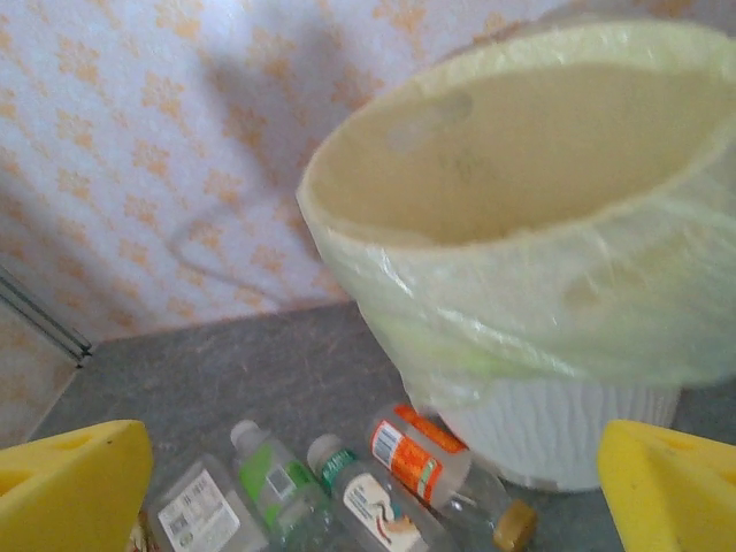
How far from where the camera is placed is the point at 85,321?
835mm

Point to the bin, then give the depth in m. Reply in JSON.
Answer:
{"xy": [518, 286], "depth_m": 0.183}

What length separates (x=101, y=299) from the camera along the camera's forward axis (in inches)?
30.80

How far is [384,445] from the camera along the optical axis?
1.362ft

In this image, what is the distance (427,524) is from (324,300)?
38.7 cm

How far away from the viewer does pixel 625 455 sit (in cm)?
8.5

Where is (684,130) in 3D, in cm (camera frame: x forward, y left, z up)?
(30.2, -21.2, 9.6)

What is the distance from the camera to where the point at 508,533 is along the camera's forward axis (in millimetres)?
338

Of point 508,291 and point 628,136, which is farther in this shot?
point 628,136

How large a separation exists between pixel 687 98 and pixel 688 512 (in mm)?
310

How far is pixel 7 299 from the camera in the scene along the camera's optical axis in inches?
30.30

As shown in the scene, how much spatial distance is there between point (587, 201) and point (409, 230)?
16.6cm

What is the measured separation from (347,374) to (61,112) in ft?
1.553

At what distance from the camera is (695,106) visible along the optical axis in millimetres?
285

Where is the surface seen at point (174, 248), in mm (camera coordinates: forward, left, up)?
(668, 296, 35)

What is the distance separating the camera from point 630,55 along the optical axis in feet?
1.039

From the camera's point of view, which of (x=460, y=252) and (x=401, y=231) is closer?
(x=460, y=252)

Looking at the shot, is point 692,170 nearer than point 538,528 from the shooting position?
Yes
